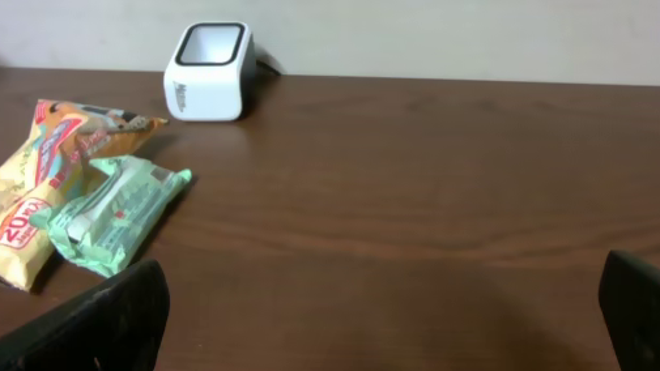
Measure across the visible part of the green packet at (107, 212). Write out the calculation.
Actual size ≈ 9.6 cm
Edges: (64, 256), (154, 165)
Size in pixels = √((154 − 64)² + (256 − 165)²) = 128 px
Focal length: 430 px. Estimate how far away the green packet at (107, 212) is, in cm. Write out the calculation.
Depth = focal length × actual size ÷ size in pixels = 430 × 9.6 ÷ 128 = 32.2 cm
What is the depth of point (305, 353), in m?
0.253
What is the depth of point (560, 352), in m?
0.252
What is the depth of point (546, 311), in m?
0.276
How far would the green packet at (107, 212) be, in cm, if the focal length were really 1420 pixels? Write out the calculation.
Depth = focal length × actual size ÷ size in pixels = 1420 × 9.6 ÷ 128 = 106.5 cm
